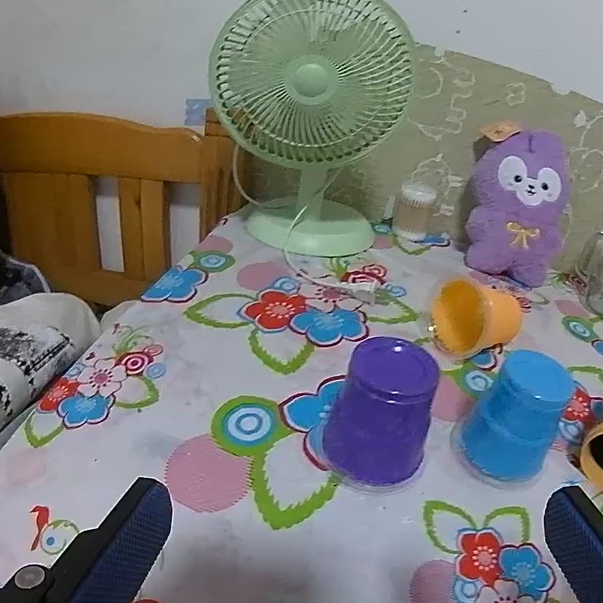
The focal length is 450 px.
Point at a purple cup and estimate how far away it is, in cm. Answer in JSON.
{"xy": [377, 425], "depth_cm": 25.3}
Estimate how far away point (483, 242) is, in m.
0.57
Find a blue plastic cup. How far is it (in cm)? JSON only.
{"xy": [506, 435], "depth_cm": 27.7}
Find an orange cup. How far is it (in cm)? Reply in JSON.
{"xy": [474, 316], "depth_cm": 40.4}
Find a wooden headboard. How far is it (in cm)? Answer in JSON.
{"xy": [47, 158], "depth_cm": 61.9}
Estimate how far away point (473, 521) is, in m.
0.27
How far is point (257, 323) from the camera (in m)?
0.41
